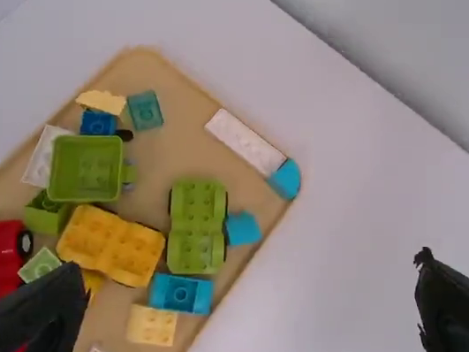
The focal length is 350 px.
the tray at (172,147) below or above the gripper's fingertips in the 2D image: Above.
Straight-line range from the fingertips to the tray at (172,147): 31.4 cm.
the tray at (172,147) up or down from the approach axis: Down.
